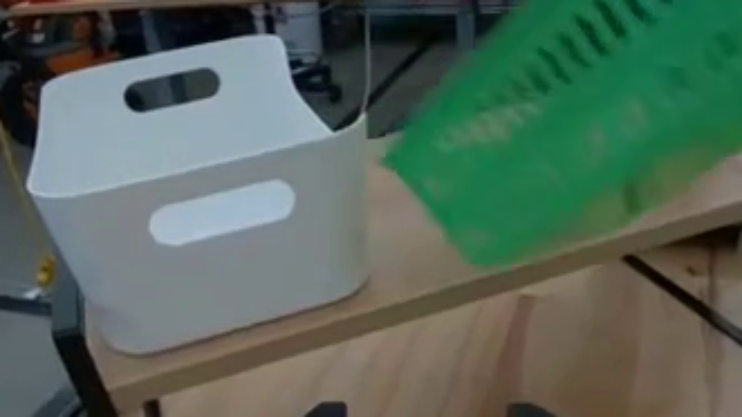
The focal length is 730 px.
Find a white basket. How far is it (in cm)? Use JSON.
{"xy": [196, 193], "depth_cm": 27.1}
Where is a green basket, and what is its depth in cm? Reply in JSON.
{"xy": [595, 84], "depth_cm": 24.0}
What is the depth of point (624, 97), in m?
0.237
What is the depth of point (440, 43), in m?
3.667
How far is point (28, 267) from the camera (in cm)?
264.9
